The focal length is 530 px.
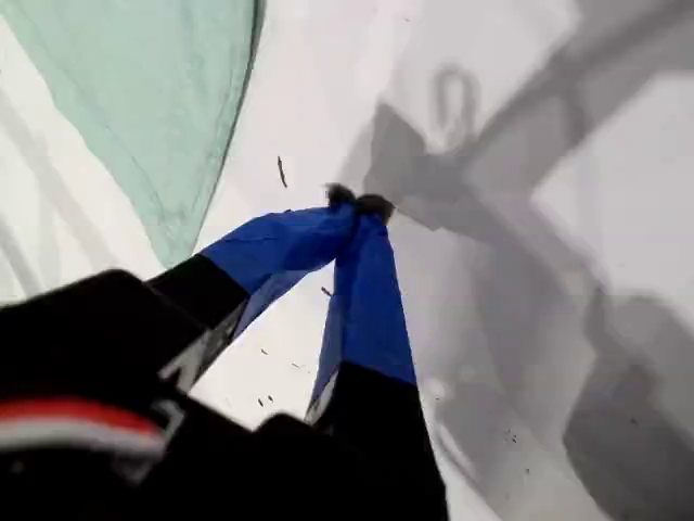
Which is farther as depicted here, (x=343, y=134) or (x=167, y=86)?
(x=167, y=86)

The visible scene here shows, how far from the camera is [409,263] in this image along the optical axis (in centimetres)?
19.3

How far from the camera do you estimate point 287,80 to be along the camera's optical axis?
8.24 inches

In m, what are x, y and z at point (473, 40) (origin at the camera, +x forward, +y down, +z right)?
(0.156, -0.064, 0.038)

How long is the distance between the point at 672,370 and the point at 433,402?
8.4 centimetres

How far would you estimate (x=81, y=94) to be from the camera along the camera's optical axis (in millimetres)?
324

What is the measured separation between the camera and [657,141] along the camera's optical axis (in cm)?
13.2

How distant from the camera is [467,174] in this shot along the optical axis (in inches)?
6.63

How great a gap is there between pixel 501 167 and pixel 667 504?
10.9cm

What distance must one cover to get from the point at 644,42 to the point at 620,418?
103 mm

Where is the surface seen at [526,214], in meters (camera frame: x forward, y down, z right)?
(0.159, -0.014, 0.054)

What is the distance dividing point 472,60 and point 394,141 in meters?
0.038

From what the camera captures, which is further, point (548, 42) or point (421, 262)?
point (421, 262)

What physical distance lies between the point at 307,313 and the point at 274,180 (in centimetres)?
6.0

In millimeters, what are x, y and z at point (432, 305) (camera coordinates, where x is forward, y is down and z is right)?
(191, 16, 32)

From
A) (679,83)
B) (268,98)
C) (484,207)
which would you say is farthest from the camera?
(268,98)

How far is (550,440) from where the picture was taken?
174 millimetres

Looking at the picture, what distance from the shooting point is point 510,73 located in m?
0.152

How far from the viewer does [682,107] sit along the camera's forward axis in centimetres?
12.7

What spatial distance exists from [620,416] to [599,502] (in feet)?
0.106

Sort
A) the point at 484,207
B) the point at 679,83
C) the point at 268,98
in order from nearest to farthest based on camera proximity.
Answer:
the point at 679,83
the point at 484,207
the point at 268,98

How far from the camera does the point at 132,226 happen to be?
0.327 meters
